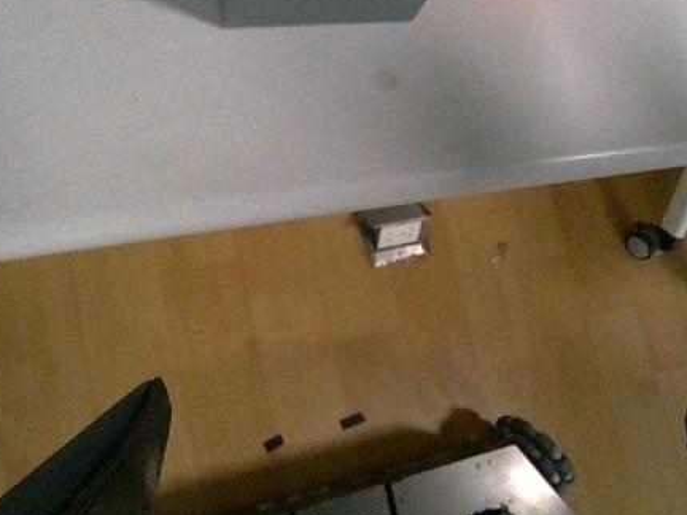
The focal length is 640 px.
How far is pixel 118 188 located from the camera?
24.3 cm

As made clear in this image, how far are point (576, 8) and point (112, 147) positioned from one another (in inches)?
9.72

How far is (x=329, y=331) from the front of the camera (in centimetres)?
104.7

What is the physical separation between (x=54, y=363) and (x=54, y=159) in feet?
2.509

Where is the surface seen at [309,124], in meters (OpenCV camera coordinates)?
(-0.014, -0.057, 0.271)

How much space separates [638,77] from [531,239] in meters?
0.891

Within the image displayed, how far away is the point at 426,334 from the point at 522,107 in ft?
2.681

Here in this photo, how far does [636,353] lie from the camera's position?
121.3 cm

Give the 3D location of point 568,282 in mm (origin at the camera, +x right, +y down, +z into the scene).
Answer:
(430, 47, 1203)

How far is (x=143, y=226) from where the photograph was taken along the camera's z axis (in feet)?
0.801

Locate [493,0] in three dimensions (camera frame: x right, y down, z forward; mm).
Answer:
(76, -129, 316)

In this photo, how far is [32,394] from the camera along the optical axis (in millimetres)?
896

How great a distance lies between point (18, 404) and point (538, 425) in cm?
83.5

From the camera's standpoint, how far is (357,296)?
3.520 ft

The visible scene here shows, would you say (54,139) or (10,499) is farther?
(54,139)

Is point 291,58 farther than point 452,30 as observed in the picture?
No

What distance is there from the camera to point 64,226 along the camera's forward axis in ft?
0.768

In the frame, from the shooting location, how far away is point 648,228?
4.079 ft

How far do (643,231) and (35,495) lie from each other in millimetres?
1331

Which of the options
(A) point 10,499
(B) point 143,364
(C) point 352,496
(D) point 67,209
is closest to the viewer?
(A) point 10,499

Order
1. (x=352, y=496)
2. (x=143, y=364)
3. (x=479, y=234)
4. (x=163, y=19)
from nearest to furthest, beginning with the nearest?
(x=163, y=19), (x=352, y=496), (x=143, y=364), (x=479, y=234)

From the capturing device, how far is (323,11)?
0.891 feet

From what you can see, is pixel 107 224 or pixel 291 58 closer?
pixel 107 224
